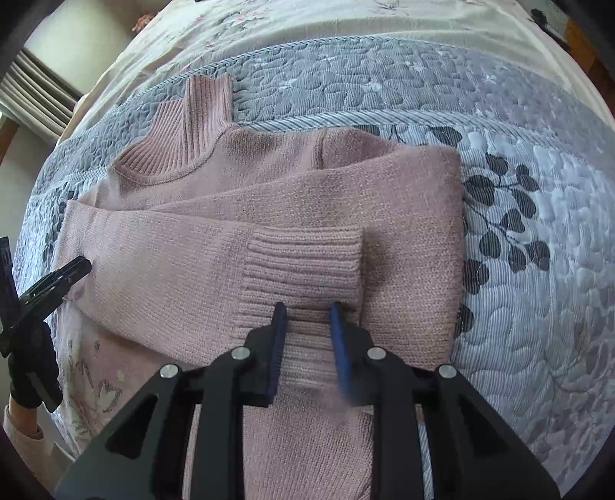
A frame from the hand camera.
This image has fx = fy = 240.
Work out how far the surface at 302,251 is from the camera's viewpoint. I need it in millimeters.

~126 millimeters.

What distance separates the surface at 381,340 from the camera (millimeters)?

~108 millimeters.

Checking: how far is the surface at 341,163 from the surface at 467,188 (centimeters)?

~8.7 centimeters.

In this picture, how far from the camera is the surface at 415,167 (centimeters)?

~11.5 centimeters.

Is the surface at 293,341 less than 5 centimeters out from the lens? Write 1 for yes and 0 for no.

0

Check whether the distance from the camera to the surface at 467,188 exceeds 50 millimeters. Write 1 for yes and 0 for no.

1

